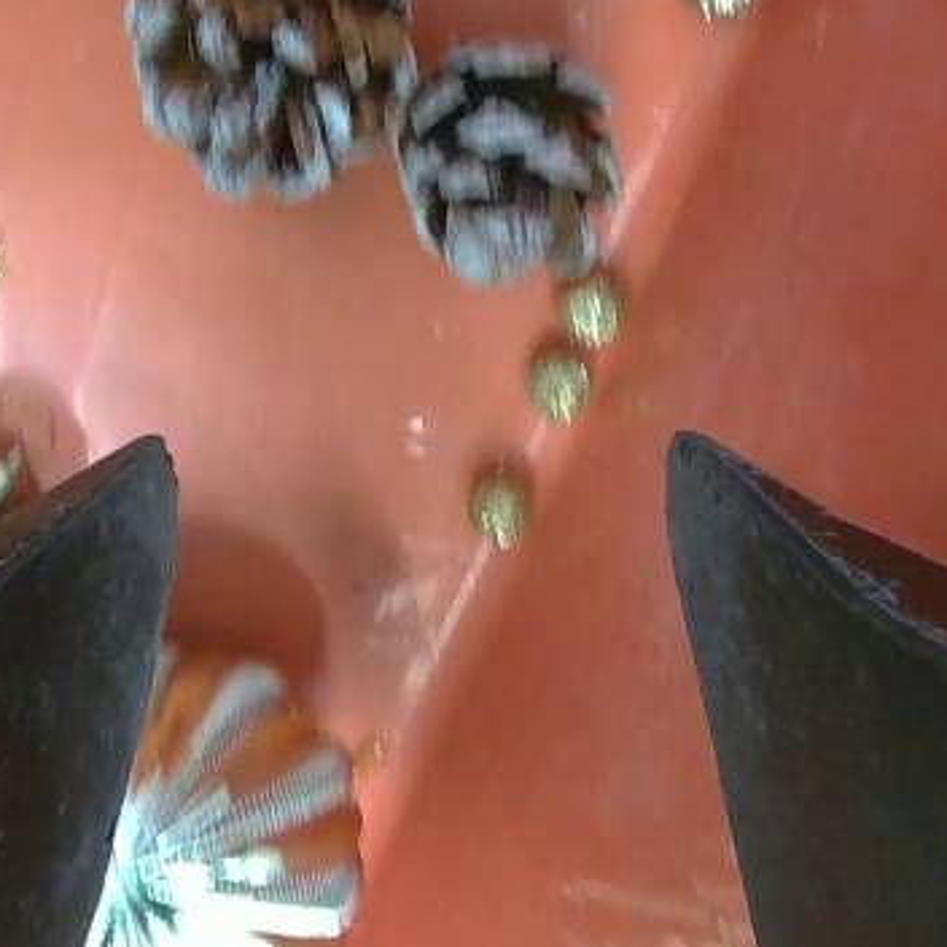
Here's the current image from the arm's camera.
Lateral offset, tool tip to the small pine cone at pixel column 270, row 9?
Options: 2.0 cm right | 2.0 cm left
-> 2.0 cm left
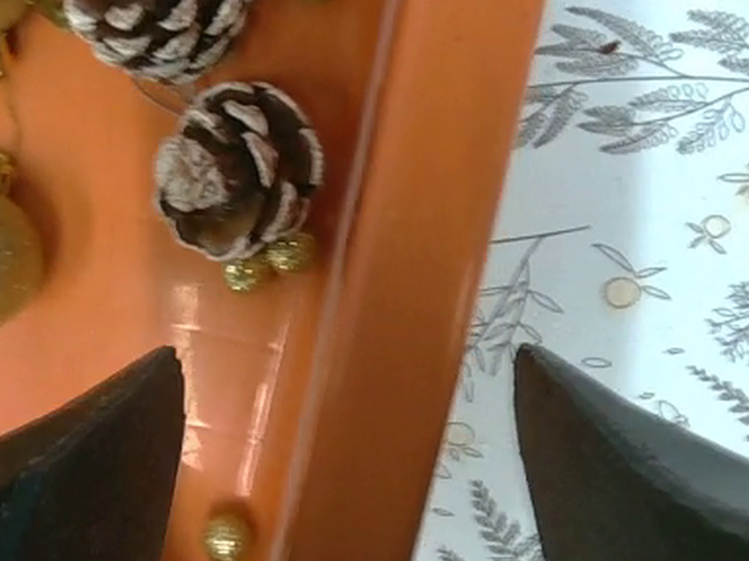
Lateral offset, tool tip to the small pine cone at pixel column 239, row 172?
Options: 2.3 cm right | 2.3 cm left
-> 2.3 cm left
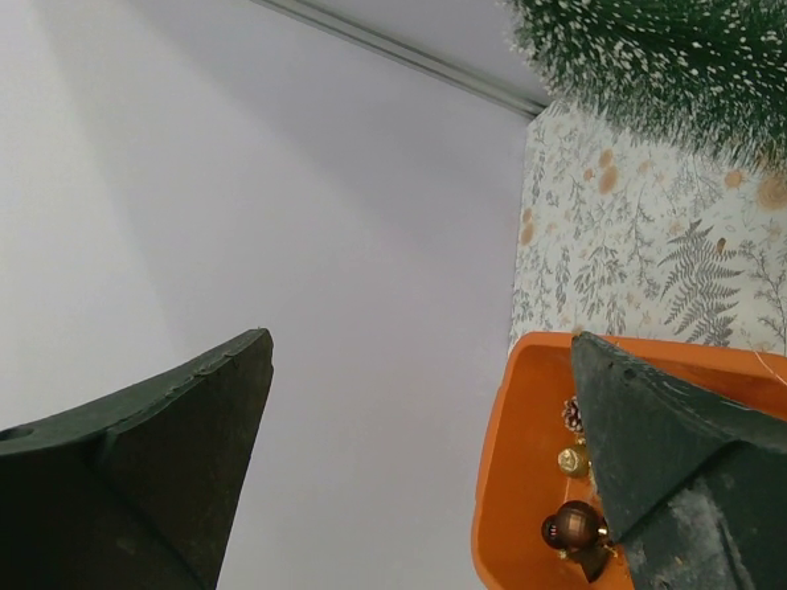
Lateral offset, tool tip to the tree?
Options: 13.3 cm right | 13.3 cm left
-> 13.3 cm right
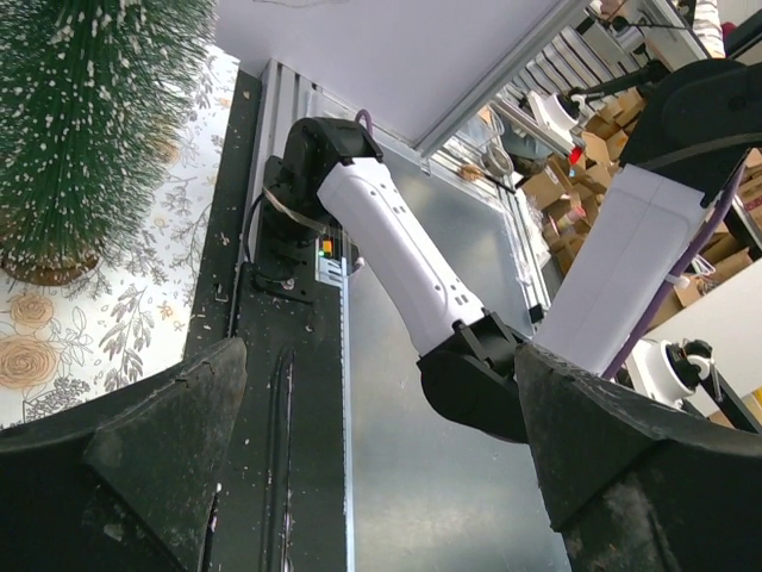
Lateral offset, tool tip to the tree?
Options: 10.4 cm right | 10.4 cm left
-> 10.4 cm left
